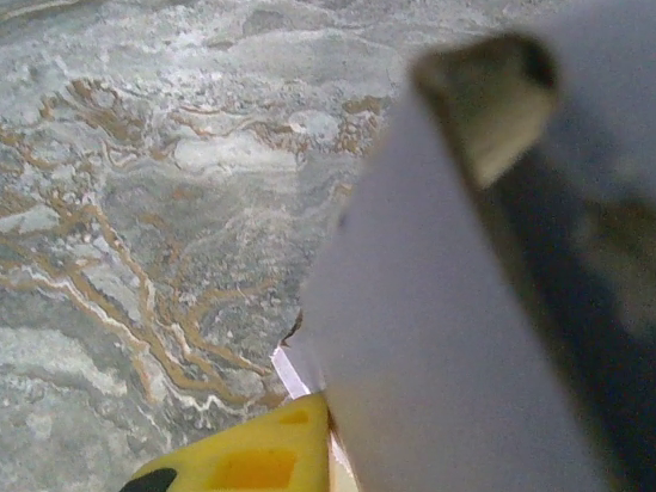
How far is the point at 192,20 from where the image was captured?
17.2 cm

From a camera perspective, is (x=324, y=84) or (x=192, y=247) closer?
(x=192, y=247)

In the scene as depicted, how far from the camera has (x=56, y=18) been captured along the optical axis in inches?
6.46

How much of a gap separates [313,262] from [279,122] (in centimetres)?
5.2

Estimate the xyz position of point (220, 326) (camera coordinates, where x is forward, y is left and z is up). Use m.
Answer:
(0.139, 0.031, -0.024)

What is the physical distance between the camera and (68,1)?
0.548 ft

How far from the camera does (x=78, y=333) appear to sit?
13.3 centimetres

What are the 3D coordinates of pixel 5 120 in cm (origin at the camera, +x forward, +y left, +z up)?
(15.0, 10.1, 4.0)

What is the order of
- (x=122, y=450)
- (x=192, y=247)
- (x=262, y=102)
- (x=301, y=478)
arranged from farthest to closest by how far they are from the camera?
(x=262, y=102) > (x=192, y=247) > (x=122, y=450) > (x=301, y=478)

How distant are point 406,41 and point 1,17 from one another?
0.143 meters

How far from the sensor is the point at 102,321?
0.442 ft

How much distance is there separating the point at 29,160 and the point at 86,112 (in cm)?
2.3

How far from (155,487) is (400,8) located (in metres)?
0.188

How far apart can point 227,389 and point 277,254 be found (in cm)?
4.3

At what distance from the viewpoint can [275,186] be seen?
15.5 cm

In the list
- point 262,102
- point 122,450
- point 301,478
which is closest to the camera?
point 301,478

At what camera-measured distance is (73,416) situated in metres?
0.126

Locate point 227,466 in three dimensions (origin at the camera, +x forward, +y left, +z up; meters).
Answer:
(0.068, 0.014, -0.032)

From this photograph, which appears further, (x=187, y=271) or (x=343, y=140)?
(x=343, y=140)

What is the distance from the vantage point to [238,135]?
160mm

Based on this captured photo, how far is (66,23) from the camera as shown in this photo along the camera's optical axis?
0.164m

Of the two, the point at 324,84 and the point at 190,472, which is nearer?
the point at 190,472

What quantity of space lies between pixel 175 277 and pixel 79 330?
0.029 m
